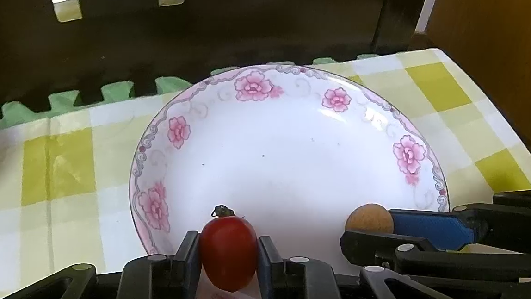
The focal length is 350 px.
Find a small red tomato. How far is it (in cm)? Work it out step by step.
Position in the image: (227, 253)
Endpoints: (211, 282), (247, 220)
Span in pixels = √((247 - 211)² + (282 - 220)²) = 72 px
Physical span ≈ 3.1 cm
Depth = focal length · physical span / span in pixels = 350 · 3.1 / 72 = 15.1 cm
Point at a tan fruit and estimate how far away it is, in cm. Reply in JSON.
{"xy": [368, 219], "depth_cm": 17.2}
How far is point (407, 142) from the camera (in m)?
0.21
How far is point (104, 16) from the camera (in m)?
0.23
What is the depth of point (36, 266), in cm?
17.5
